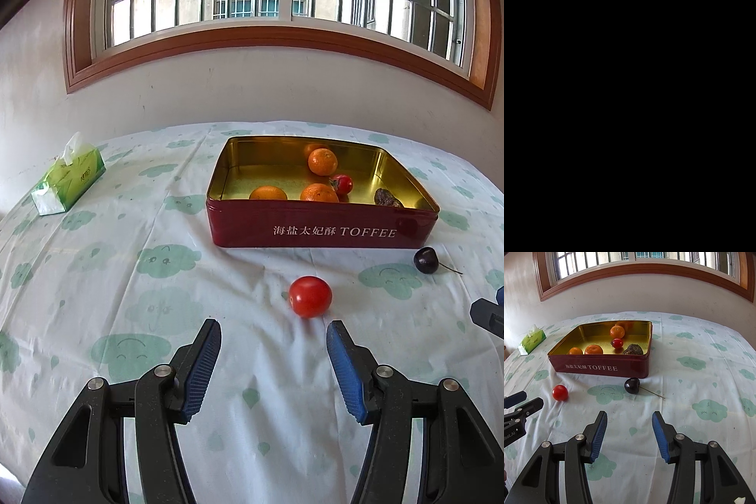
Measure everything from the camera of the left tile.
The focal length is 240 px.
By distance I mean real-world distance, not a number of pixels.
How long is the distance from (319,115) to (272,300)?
2.132ft

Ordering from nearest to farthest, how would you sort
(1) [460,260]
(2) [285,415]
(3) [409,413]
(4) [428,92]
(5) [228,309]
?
1. (3) [409,413]
2. (2) [285,415]
3. (5) [228,309]
4. (1) [460,260]
5. (4) [428,92]

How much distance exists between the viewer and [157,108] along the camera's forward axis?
62.5cm

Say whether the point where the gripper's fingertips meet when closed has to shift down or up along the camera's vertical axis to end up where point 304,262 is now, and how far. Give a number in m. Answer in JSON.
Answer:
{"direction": "up", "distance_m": 0.031}

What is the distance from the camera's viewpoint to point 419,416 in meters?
0.052

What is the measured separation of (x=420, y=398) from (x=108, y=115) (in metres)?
0.971

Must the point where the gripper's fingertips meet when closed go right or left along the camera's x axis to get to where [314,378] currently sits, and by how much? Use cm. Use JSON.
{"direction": "right", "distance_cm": 2.8}

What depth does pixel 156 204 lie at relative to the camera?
287 mm

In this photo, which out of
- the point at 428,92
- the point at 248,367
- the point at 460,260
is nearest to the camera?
the point at 248,367

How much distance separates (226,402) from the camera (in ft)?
0.418

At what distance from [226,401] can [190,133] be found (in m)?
0.538

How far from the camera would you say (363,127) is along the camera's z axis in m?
0.617

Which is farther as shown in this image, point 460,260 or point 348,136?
point 348,136

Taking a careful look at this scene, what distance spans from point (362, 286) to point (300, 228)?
7.5cm

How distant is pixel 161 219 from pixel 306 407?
0.240m

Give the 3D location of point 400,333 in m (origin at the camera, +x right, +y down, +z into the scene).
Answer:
(0.116, 0.064, 0.153)

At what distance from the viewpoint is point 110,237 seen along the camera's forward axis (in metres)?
0.246

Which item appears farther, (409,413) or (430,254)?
(430,254)

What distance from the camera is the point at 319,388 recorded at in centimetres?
13.1

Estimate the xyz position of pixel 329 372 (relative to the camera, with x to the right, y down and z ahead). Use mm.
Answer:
(51, 80, 139)

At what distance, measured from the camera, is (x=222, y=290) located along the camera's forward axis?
0.192m

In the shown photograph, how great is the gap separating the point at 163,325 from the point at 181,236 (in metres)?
0.102

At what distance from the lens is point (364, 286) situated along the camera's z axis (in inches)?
7.38

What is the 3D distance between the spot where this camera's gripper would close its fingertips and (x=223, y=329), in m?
0.053

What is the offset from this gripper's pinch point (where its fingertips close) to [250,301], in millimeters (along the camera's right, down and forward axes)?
(-12, -1, 54)

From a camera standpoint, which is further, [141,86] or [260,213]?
[141,86]

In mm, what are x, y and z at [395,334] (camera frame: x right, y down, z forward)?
(110, 64, 153)
